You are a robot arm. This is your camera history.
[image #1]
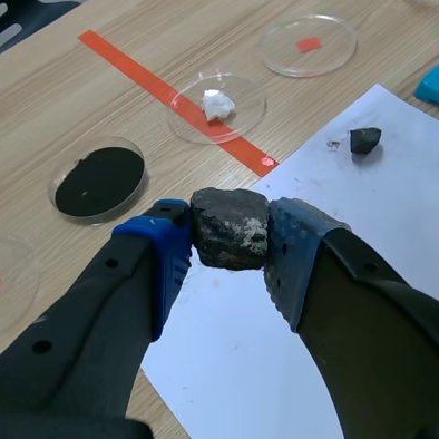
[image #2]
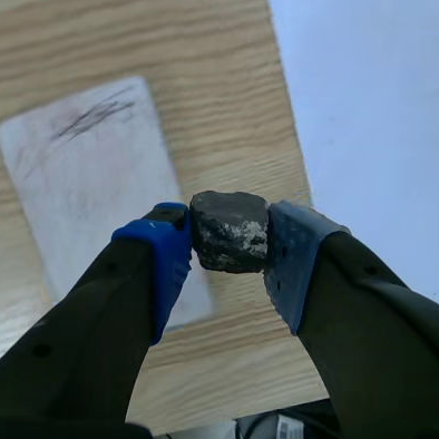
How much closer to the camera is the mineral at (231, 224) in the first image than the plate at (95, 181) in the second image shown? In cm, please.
3.4 cm
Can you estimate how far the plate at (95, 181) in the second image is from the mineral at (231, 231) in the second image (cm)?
approximately 6.7 cm
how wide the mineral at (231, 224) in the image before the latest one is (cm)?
approximately 2.4 cm
